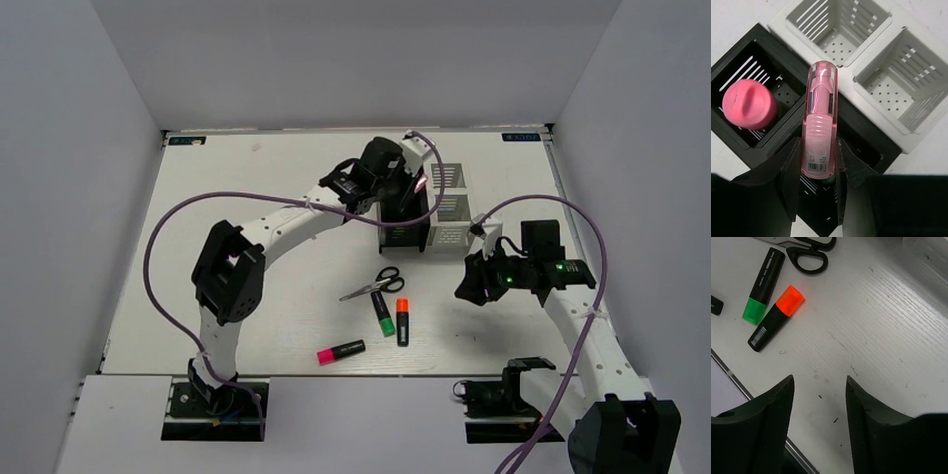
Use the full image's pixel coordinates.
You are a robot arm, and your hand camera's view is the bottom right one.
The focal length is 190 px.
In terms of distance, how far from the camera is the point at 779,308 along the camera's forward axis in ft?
0.84

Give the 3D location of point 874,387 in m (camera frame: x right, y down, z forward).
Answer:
(0.057, 0.040, 0.243)

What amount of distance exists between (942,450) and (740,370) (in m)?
0.31

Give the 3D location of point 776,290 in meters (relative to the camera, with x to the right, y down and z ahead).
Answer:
(-0.075, -0.092, 0.273)

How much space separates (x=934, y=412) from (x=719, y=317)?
33.4 cm

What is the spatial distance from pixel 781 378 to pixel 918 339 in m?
0.19

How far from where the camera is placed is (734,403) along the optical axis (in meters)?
0.31

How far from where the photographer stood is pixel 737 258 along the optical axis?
0.942 ft

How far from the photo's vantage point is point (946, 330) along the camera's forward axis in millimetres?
216

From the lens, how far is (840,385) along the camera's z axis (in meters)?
0.26

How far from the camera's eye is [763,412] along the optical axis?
8.0 cm

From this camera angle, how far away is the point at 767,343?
0.28 m

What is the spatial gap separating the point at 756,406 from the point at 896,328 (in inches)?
7.53

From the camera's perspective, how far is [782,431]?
11.3 cm

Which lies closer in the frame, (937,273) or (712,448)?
(712,448)

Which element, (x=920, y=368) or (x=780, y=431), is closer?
(x=780, y=431)

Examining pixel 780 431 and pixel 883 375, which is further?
pixel 883 375
